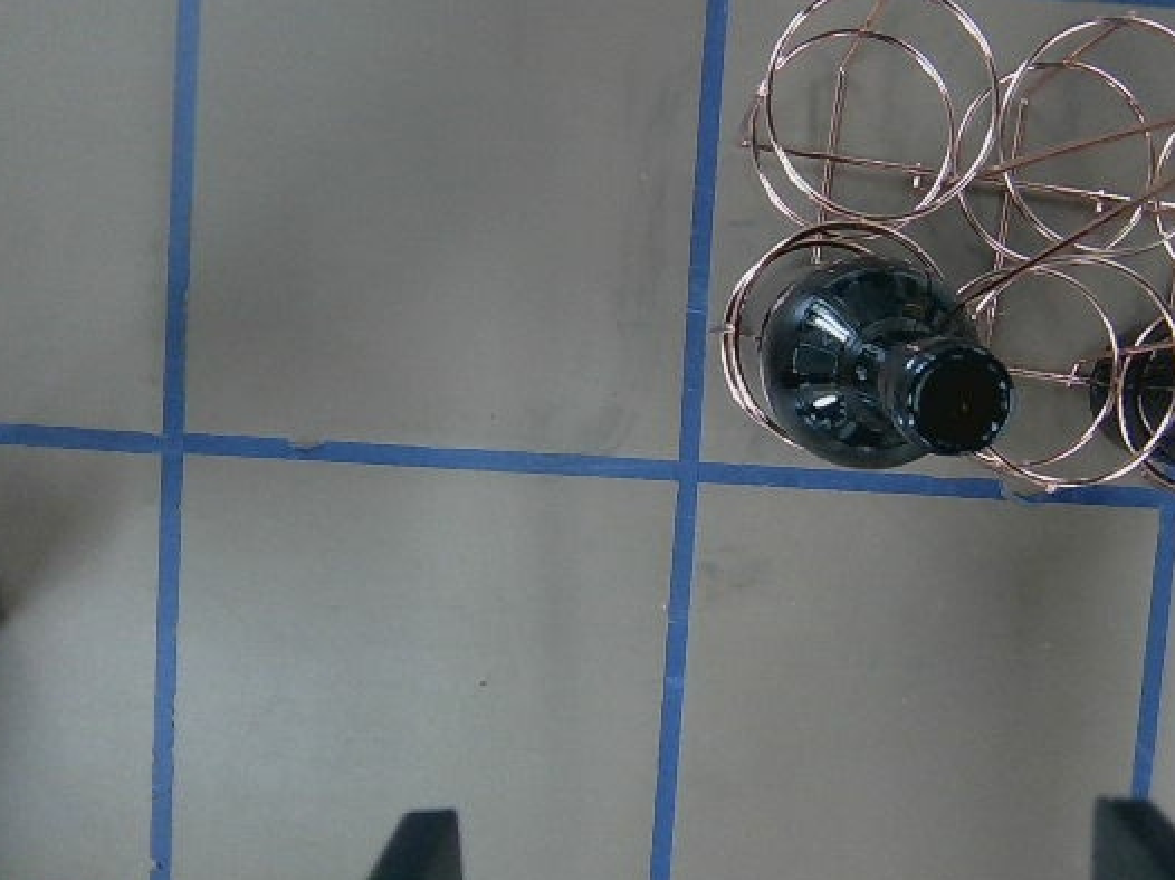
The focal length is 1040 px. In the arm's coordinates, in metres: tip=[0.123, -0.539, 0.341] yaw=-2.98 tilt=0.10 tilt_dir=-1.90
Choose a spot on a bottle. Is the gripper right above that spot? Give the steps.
Bottle: at (894, 383)
Spot straight below the gripper: (693, 556)
Gap right in the picture ≈ 0.043 m
Gap up in the picture ≈ 0.071 m
Picture right, in the arm's axes = (cos(yaw), sin(yaw)) = (cos(-2.98), sin(-2.98)) = (-0.987, -0.161)
Picture up, in the arm's axes = (-sin(yaw), cos(yaw)) = (0.161, -0.987)
Move = gap right × picture right + gap up × picture up = 0.043 × (-0.987, -0.161) + 0.071 × (0.161, -0.987) = (-0.031, -0.077) m
New position = tip + move = (0.123, -0.539) + (-0.031, -0.077) = (0.092, -0.616) m
Length of the move = √((-0.031)² + (-0.077)²) = 0.083 m
Lined up (within 0.02 m)? 0.083 ≥ 0.02, so no
